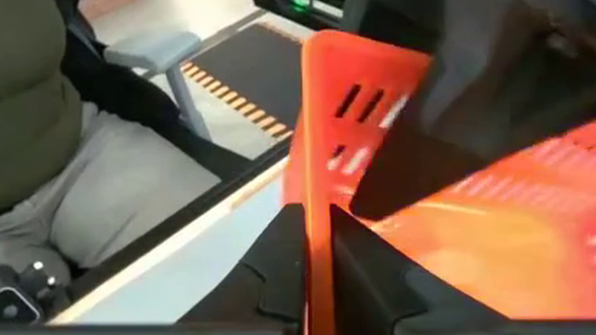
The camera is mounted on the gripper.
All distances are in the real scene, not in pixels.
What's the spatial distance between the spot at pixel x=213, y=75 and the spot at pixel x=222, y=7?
Approximately 45.0 cm
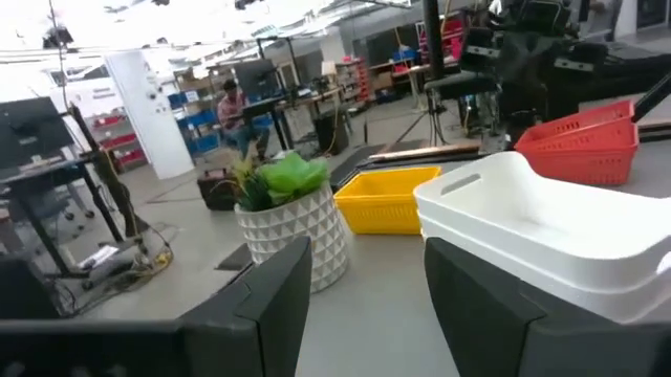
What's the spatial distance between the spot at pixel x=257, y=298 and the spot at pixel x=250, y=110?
Approximately 451.5 cm
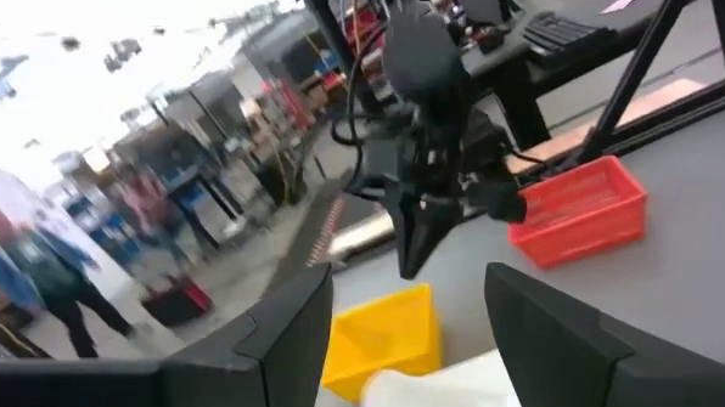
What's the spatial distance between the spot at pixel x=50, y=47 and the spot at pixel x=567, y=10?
Approximately 434.1 cm
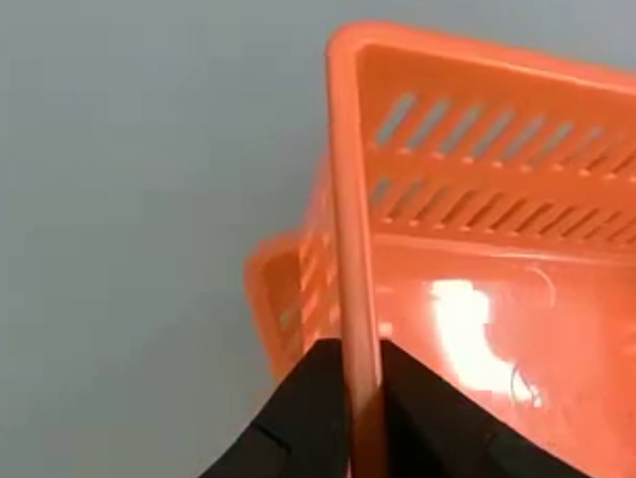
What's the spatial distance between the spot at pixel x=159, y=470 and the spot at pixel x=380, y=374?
Approximately 15.2 cm
